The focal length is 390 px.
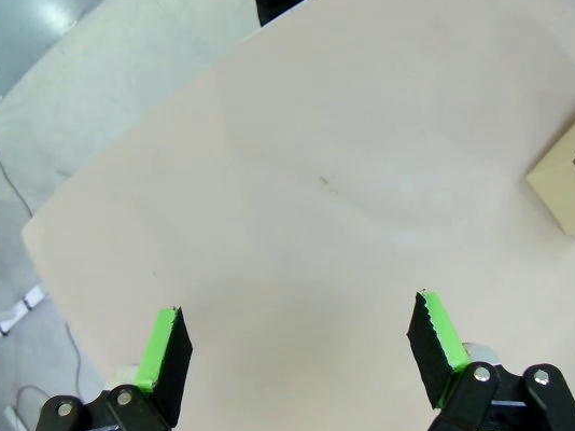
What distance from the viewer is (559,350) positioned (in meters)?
0.337

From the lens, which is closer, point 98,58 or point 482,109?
point 482,109

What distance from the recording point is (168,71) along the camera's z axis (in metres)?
1.402

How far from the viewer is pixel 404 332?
35.8cm

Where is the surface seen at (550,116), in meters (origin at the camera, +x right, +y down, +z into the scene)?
(0.293, -0.109, 0.356)

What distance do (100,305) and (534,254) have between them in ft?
1.540

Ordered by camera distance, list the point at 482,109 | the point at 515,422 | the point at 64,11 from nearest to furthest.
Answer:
the point at 515,422 < the point at 482,109 < the point at 64,11

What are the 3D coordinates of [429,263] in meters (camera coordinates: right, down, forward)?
(0.137, 0.046, 0.361)

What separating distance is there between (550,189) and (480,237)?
8.8 cm

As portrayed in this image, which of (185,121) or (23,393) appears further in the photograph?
(23,393)

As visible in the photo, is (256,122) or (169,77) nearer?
(256,122)

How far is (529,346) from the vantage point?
34.2cm

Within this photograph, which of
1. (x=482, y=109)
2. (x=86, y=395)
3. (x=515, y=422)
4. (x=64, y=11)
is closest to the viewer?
(x=515, y=422)

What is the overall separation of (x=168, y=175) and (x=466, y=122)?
0.314m

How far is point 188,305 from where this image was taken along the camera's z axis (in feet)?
1.252

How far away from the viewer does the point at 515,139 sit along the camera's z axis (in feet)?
1.180

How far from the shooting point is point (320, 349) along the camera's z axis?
0.365 m

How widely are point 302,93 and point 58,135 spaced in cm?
145.9

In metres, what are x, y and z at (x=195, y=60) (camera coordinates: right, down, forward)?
(-0.351, -0.594, 1.394)

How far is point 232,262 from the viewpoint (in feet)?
1.247

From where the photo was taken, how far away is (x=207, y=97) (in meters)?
0.394

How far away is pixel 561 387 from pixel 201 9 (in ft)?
5.390

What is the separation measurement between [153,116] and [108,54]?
133.1 cm
